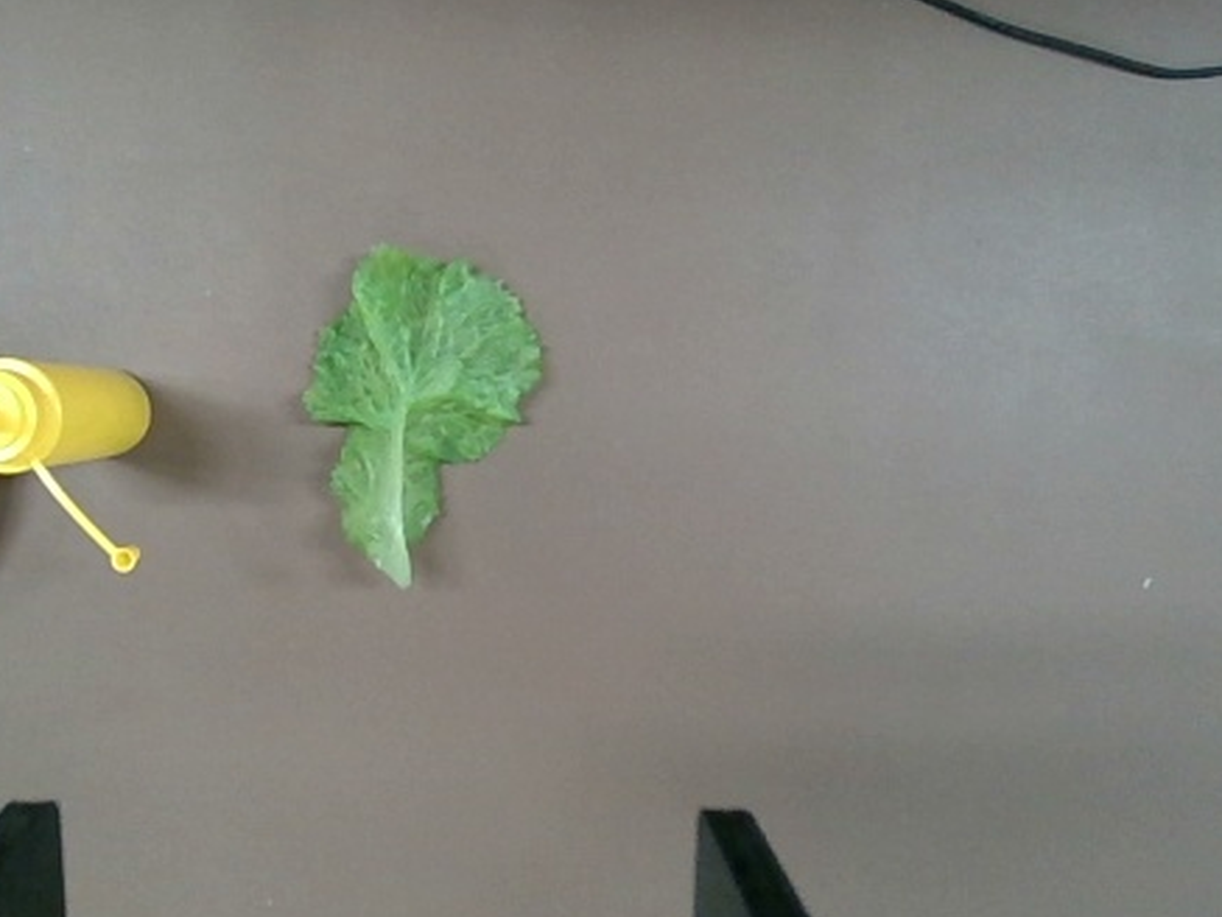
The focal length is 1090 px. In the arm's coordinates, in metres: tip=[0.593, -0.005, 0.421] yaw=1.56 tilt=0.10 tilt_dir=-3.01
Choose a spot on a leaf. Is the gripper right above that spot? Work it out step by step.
Leaf: pixel (432, 359)
Spot straight below the gripper: (444, 535)
Gap right in the image ≈ -0.005 m
Gap up in the image ≈ 0.095 m
Image right, in the arm's axes = (cos(yaw), sin(yaw)) = (cos(1.56), sin(1.56)) = (0.011, 1.000)
Image up, in the arm's axes = (-sin(yaw), cos(yaw)) = (-1.000, 0.011)
Move = gap right × image right + gap up × image up = -0.005 × (0.011, 1.000) + 0.095 × (-1.000, 0.011) = (-0.095, -0.004) m
Target = tip + move = (0.593, -0.005) + (-0.095, -0.004) = (0.498, -0.009) m
Length of the move = √((-0.095)² + (-0.004)²) = 0.095 m
Lined up (within 0.02 m)? 0.095 ≥ 0.02, so no
